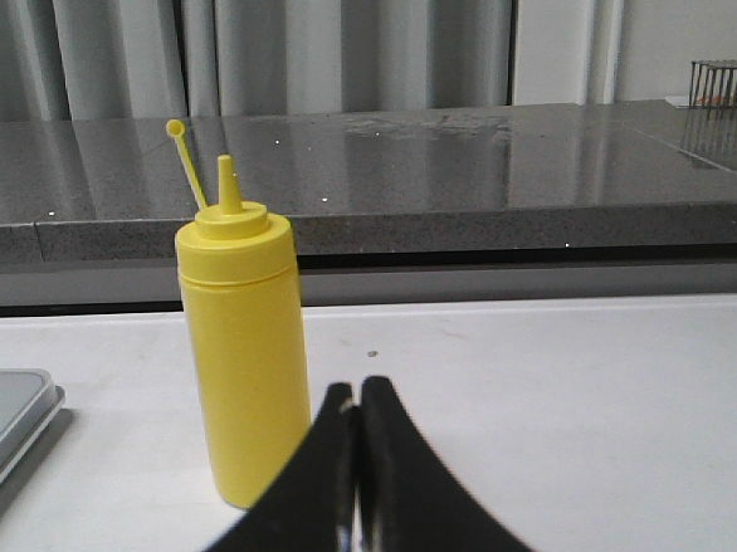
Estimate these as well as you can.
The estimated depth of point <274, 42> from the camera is 1153 mm.
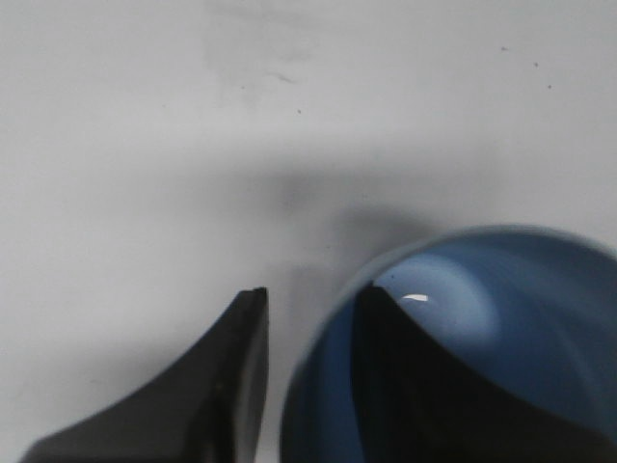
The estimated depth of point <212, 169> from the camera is 159 mm.
